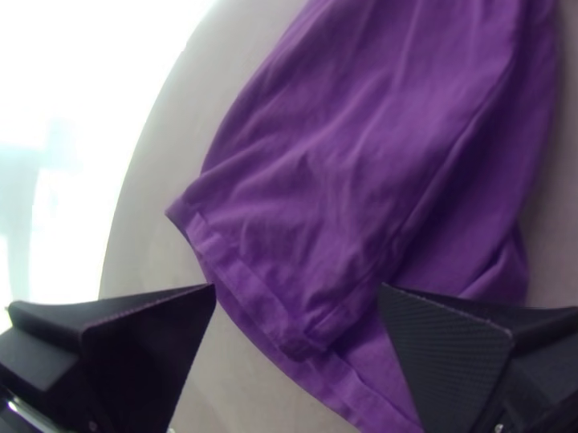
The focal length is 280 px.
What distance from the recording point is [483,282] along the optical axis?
9.8 centimetres

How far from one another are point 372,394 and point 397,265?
0.227ft

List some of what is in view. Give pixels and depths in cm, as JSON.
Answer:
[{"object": "shirt", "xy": [380, 160], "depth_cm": 11.6}]

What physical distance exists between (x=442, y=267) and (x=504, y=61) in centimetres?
10.8

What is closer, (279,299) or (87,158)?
(279,299)

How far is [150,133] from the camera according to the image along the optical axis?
0.310m

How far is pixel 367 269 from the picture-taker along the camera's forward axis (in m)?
0.122

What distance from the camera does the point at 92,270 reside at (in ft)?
1.493

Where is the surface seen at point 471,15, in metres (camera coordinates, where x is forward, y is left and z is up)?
(0.100, -0.103, 0.116)

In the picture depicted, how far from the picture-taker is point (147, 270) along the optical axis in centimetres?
27.4

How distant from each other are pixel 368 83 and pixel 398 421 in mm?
181

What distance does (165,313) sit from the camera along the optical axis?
0.069m

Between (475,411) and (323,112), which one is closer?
(475,411)

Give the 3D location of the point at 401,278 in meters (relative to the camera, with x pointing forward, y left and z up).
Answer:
(0.121, -0.053, -0.029)

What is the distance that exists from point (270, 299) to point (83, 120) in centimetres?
43.0

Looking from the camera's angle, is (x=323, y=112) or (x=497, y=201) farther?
(x=323, y=112)

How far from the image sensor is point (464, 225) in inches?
4.16

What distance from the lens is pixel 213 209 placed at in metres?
0.194
